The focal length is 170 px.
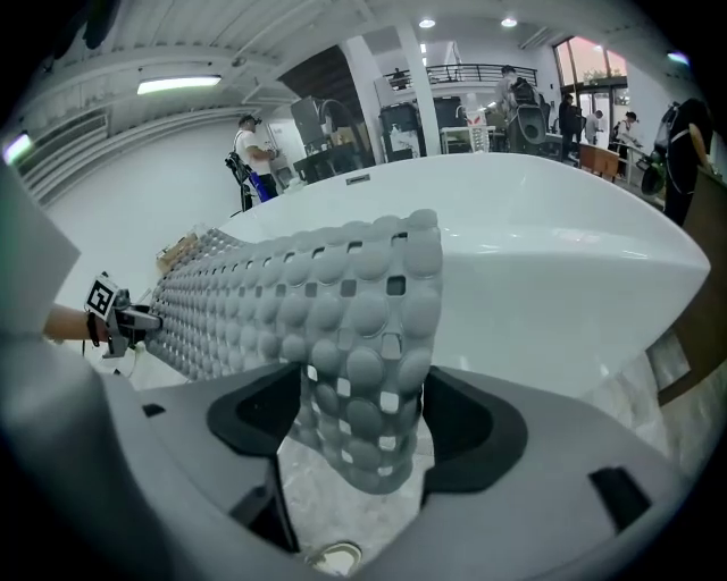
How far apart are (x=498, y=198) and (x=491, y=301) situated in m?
0.41

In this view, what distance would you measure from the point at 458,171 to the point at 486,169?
0.11 metres

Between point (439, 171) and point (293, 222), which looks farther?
point (293, 222)

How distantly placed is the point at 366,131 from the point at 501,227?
8.960ft

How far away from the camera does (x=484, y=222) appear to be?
1.888 ft

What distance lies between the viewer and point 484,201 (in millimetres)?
537

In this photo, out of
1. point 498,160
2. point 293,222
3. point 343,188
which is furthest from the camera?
point 293,222

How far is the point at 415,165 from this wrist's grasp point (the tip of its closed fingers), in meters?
0.71

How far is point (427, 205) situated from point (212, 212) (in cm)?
355.4

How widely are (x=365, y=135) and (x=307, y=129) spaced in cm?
106.3

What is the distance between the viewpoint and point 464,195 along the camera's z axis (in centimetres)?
55.7

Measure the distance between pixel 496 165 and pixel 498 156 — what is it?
36 millimetres

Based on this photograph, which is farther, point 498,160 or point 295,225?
point 295,225

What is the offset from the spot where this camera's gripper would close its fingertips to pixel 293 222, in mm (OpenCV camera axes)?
(-358, -375, 728)

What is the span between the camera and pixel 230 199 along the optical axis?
2.61 metres

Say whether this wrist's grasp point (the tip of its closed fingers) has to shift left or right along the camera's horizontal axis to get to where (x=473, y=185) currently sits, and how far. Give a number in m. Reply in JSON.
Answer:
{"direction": "right", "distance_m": 0.418}

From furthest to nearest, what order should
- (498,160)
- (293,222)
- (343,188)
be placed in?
(293,222), (343,188), (498,160)

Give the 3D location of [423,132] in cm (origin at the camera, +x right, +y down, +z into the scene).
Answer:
(81.6, -208.2, 181.3)

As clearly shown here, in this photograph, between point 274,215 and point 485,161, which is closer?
point 485,161

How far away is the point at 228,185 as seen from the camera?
2545 mm

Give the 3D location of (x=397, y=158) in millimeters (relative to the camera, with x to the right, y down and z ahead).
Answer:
(413, -1550, 1809)

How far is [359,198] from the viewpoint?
2.248 feet

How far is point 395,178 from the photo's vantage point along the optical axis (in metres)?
0.60

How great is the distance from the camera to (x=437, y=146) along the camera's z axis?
185.8 cm

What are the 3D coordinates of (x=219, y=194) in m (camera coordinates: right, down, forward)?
(-2.668, -1.673, 2.417)

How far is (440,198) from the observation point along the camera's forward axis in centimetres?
59.2
